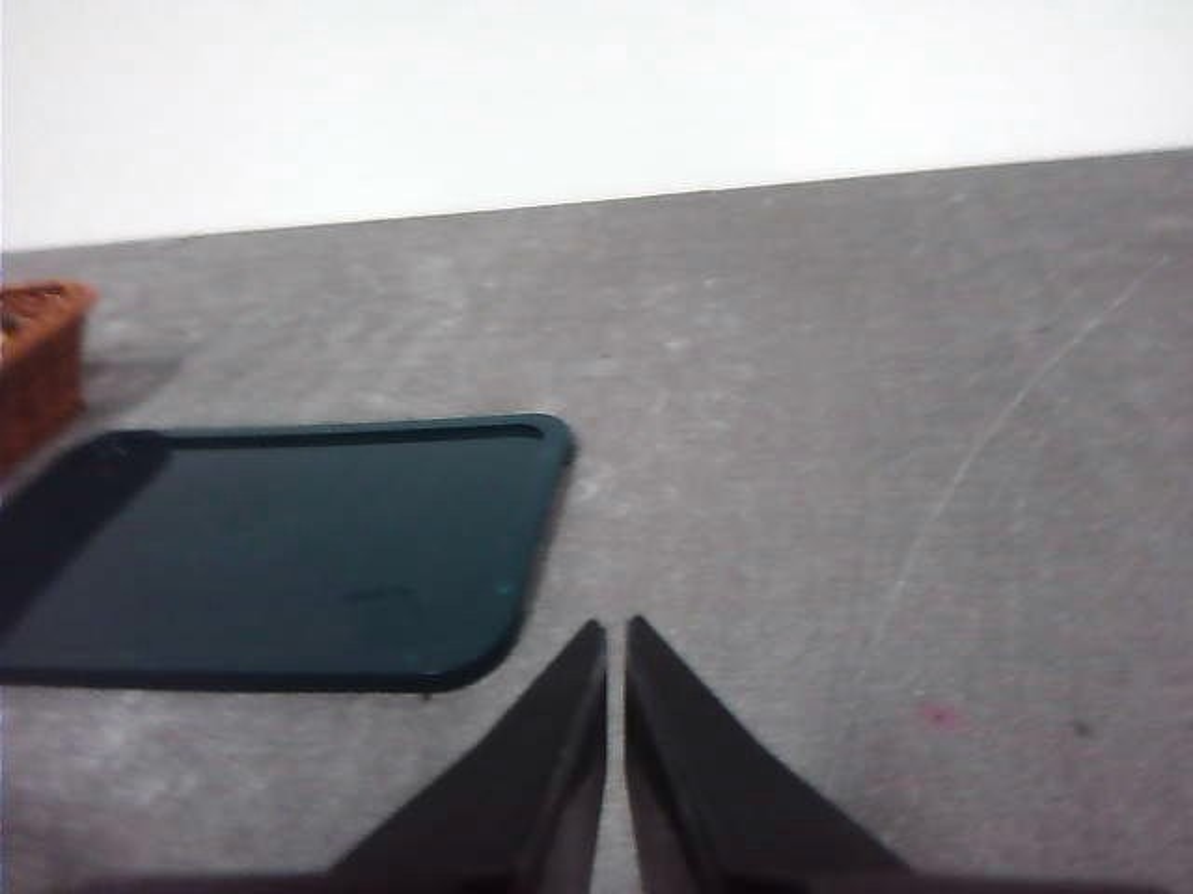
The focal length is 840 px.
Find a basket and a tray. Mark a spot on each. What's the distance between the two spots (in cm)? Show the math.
Basket: at (38, 365), depth: about 43.8 cm
Tray: at (280, 548), depth: about 35.2 cm
Gap across the image: about 18.0 cm
Depth gap = 43.8 - 35.2 = 8.6 cm
Distance = sqrt(gap across the image^2 + depth gap^2) = sqrt(18.0^2 + 8.6^2) = 19.9 cm
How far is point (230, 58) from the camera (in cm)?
67.2
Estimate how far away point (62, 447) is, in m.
0.456
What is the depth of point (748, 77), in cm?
63.2
